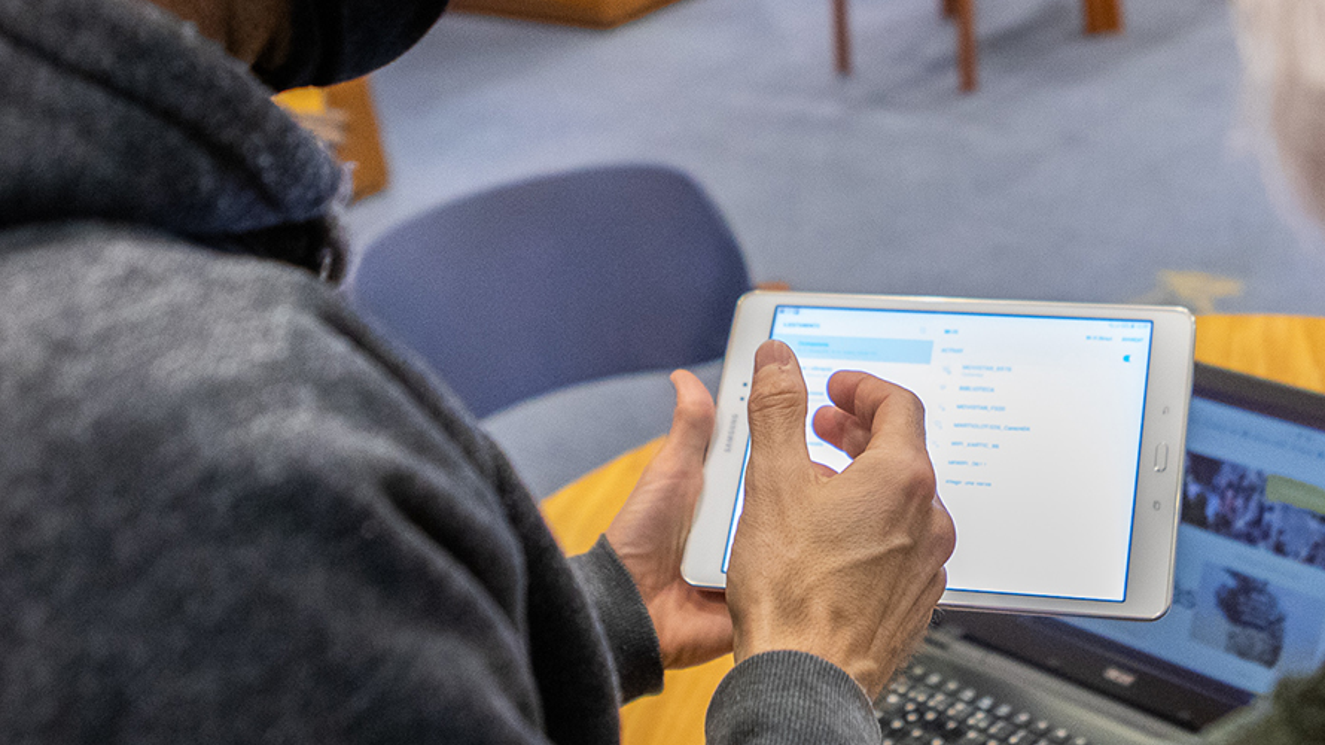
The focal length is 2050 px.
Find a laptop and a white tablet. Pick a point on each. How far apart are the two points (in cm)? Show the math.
Laptop: at (1139, 681), depth ≈ 94.9 cm
White tablet: at (999, 437), depth ≈ 91.2 cm
Difference across the image ≈ 13.4 cm
Depth difference = 94.9 - 91.2 = 3.7 cm
Total distance = sqrt(difference across the image^2 + depth difference^2) = sqrt(13.4^2 + 3.7^2) = 13.9 cm
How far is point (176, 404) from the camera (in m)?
0.542
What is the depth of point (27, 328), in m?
0.541
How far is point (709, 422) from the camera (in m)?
0.958
